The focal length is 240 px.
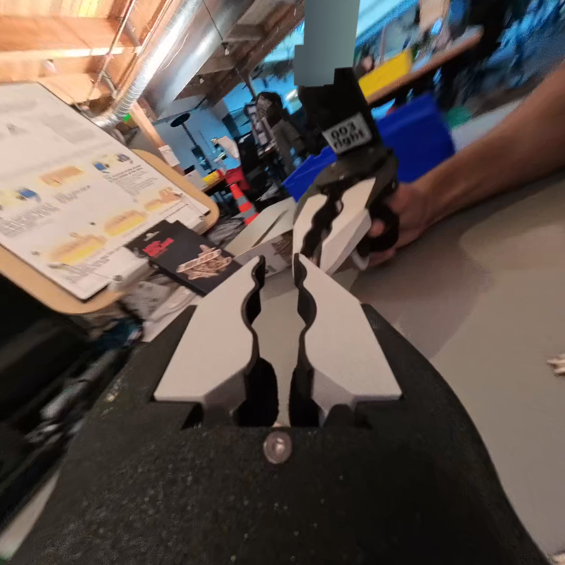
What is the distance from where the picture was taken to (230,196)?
15.634 ft

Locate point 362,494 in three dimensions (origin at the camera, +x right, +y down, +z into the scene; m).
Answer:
(0.015, 0.039, 0.043)

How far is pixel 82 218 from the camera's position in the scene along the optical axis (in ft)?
1.287

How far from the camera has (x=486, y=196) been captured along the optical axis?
28.7cm

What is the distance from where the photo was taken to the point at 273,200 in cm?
373.6

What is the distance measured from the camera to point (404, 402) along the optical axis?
0.062m

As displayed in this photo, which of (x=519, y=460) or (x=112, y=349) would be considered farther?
(x=112, y=349)

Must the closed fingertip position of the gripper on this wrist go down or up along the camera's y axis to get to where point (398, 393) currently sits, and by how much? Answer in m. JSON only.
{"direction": "down", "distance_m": 0.045}

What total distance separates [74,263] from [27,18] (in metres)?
5.142

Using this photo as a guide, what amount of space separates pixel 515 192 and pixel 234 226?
4.178 metres

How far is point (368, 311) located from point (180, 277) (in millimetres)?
335

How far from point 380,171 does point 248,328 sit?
0.614ft

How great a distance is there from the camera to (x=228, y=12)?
3.527 m

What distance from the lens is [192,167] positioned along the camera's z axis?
4.569m

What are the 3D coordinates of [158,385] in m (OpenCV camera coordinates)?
(-0.034, 0.029, 0.065)

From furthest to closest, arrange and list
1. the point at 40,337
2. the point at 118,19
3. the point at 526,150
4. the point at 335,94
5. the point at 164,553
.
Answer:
the point at 118,19, the point at 40,337, the point at 526,150, the point at 335,94, the point at 164,553

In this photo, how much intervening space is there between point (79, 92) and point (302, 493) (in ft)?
22.016

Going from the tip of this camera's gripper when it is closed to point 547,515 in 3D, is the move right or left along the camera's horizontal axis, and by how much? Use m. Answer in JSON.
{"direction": "right", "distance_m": 0.115}

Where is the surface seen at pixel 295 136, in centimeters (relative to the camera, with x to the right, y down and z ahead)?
(16.1, -180.2, 291.8)

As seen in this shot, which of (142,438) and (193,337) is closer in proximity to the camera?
(142,438)

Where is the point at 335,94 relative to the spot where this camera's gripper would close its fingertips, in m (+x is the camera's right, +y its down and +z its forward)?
(0.044, -0.141, 0.044)

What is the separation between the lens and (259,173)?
3.010 m

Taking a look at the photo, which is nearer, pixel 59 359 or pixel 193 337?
pixel 193 337

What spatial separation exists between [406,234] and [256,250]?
0.665 feet

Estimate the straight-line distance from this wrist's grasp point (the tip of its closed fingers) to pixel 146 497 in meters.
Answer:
0.124

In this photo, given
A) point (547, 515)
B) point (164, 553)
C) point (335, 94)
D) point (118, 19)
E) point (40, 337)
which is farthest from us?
point (118, 19)

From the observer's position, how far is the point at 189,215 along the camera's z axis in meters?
0.482
